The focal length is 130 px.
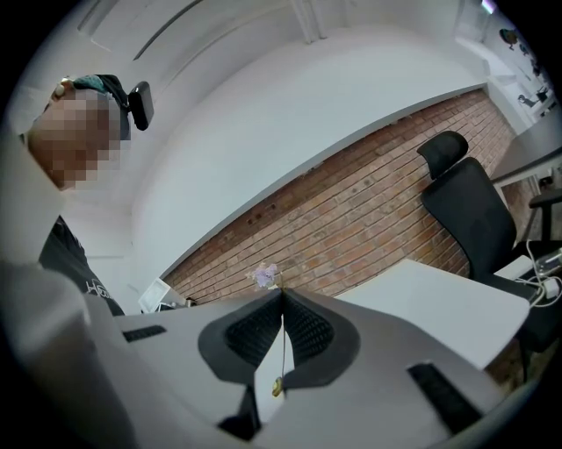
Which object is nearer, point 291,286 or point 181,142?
point 291,286

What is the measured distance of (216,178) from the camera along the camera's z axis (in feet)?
2.610

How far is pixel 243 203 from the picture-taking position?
0.702 m

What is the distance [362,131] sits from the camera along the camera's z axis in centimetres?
52.9

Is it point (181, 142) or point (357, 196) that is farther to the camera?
point (181, 142)

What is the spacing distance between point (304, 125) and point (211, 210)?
0.748 meters

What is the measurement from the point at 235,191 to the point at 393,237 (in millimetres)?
877

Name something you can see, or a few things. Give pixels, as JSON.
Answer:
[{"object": "spoon handle", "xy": [277, 386]}]

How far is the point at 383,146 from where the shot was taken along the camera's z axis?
0.580 m

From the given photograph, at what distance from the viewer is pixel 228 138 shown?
796 millimetres

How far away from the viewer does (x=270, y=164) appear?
662mm

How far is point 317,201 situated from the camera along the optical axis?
69.9 centimetres

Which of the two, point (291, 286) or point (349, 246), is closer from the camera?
point (349, 246)

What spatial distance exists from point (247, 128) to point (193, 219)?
28.91 inches

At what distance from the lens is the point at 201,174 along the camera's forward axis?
861 millimetres

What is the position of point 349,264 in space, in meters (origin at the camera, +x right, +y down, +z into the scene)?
(0.330, 0.200, 0.615)

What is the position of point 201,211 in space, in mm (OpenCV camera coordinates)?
(-564, -90, 827)

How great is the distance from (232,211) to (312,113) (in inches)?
28.18
